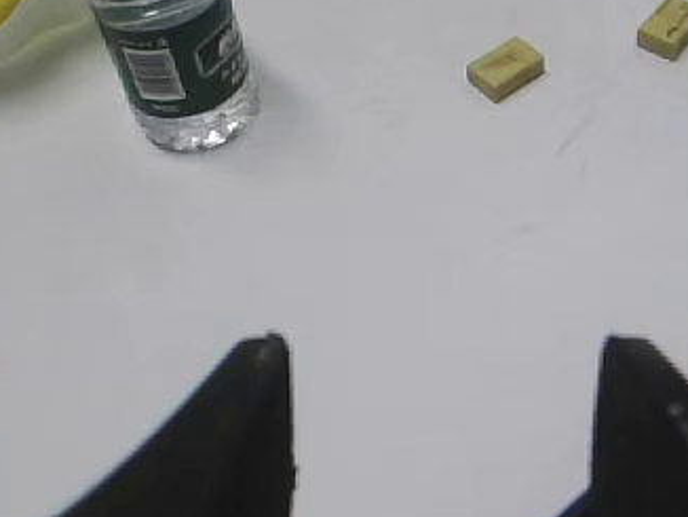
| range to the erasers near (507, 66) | 48 cm |
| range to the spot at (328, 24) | 53 cm |
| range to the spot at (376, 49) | 52 cm |
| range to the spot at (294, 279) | 44 cm |
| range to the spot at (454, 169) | 46 cm |
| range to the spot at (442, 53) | 51 cm |
